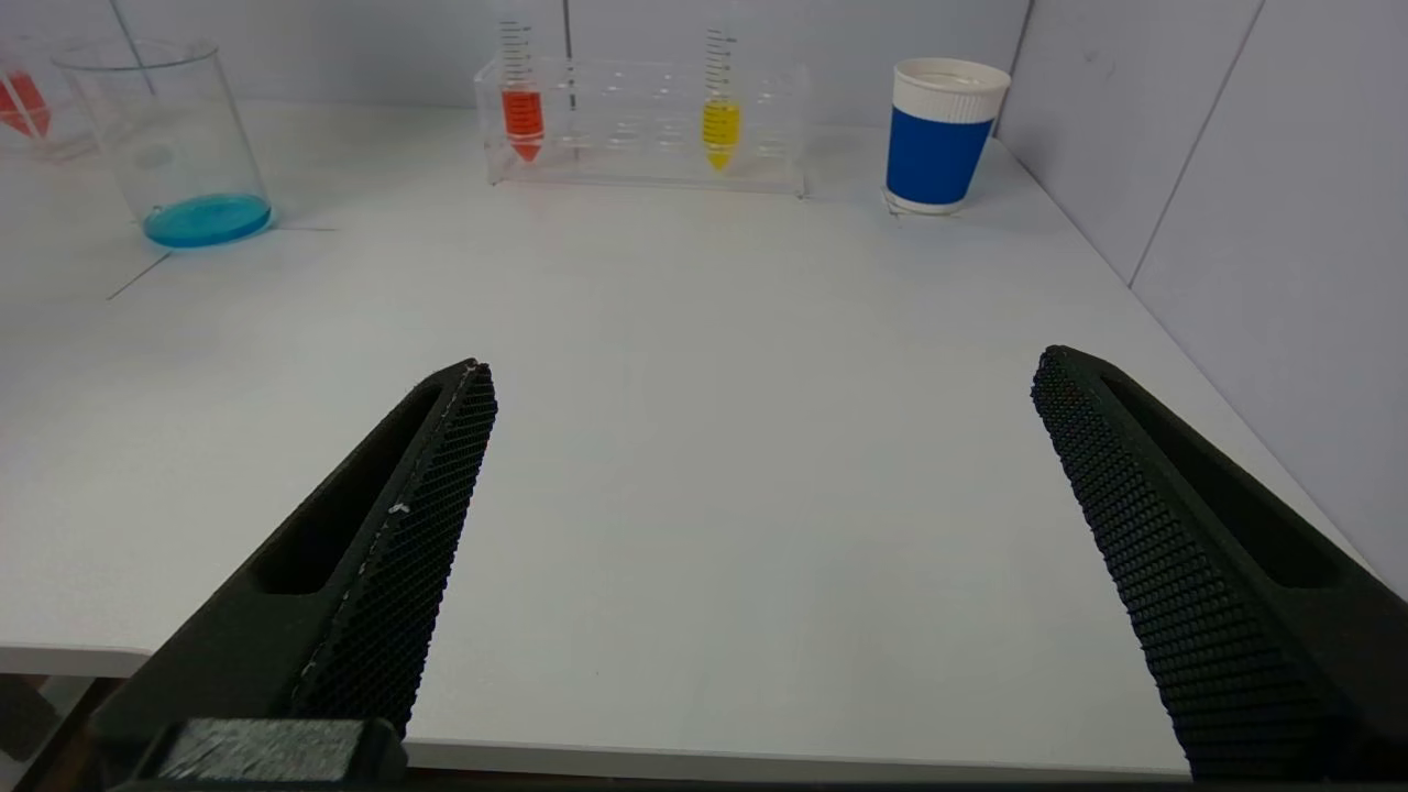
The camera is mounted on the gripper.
Measured from the camera, the cup at 950,91 is 455 millimeters away.
Between the cup at 950,91 and the test tube at 520,95, the distance is 296 millimeters.
The cup at 950,91 has a width of 63 millimeters.
The maximum extent of the cup at 950,91 is roughly 107 millimeters.
